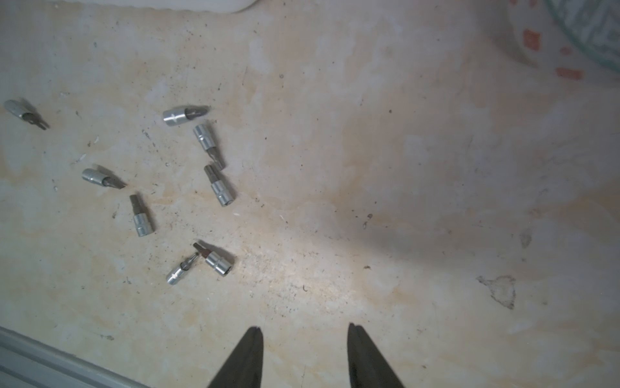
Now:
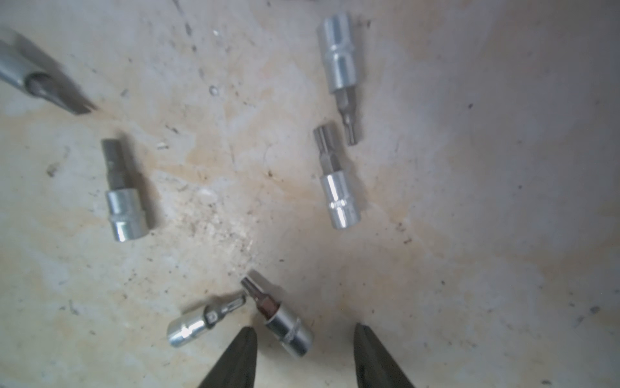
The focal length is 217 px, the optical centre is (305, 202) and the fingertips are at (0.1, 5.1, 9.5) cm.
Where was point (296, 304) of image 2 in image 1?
[222, 252]
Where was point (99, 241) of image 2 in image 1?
[135, 242]
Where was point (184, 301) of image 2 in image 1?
[174, 264]
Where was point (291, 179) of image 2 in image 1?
[205, 191]
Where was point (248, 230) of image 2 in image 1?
[193, 220]
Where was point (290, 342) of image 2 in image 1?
[217, 266]
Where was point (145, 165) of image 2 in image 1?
[147, 202]
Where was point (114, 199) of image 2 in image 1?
[136, 218]
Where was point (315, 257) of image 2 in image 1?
[225, 225]
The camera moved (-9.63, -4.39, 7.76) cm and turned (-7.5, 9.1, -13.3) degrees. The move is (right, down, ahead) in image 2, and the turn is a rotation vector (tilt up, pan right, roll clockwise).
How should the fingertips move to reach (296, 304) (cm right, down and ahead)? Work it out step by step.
Match in image 1: (222, 252)
Lens distortion: small
Corrected for the turn = (222, 252) rotated by (7.5, -9.1, 13.3) degrees = (175, 200)
Disparity in x = 175 - 296 = -121 px
Pixels from centre = 175 - 305 = -130 px
Depth = (focal length * move right - pixels from centre * move ahead) / disparity = (217 * (-9.63) - (-130) * 7.76) / (-121) = (-2089.71 - (-1008.8)) / (-121) = -1080.91 / (-121) = 8.9 cm
Right of the camera ≈ -0.4 cm
Down from the camera ≈ 3.9 cm
Offset = (right, down, depth) - fingertips = (-0.4, 3.9, 8.9) - (0.1, 5.1, 9.5) = (-0.5, -1.2, -0.6) cm
Is that point where the fingertips would close? maybe
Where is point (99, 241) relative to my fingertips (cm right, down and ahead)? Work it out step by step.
Match in image 1: (135, 242)
Lens distortion: small
Corrected for the turn = (135, 242) rotated by (7.5, -9.1, 13.3) degrees = (70, 167)
Disparity in y = 167 - 241 = -74 px
Pixels from centre = 167 - 202 = -35 px
Depth = (focal length * move down - pixels from centre * move ahead) / disparity = (217 * (-4.39) - (-35) * 7.76) / (-74) = (-952.63 - (-271.6)) / (-74) = -681.03 / (-74) = 9.2 cm
Right of the camera ≈ -8.7 cm
Down from the camera ≈ 1.5 cm
Offset = (right, down, depth) - fingertips = (-8.7, 1.5, 9.2) - (0.1, 5.1, 9.5) = (-8.8, -3.6, -0.3) cm
Is that point where the fingertips would close? no
